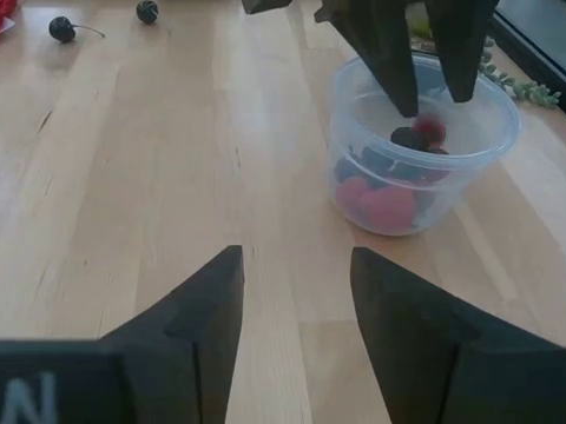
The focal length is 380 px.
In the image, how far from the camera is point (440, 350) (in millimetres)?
65

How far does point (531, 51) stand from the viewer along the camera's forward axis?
417 millimetres

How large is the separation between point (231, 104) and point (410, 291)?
0.299m

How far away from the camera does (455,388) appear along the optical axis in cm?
6.1

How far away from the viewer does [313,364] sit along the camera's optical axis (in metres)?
0.204

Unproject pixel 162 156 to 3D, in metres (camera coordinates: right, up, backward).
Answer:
(-0.094, 0.044, -0.297)

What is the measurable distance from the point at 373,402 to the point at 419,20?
293 millimetres

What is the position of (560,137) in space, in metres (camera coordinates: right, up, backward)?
(0.241, 0.065, -0.350)

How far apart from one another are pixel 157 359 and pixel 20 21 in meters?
0.530

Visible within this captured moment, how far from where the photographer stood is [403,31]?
0.209m

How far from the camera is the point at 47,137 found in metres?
0.301

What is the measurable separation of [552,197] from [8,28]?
55.4 cm

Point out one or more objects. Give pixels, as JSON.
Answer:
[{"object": "clear tupperware", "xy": [416, 159]}]

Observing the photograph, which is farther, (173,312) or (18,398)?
(173,312)

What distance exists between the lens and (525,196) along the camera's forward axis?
0.299 metres

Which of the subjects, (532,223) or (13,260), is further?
(532,223)

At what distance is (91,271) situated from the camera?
0.745ft
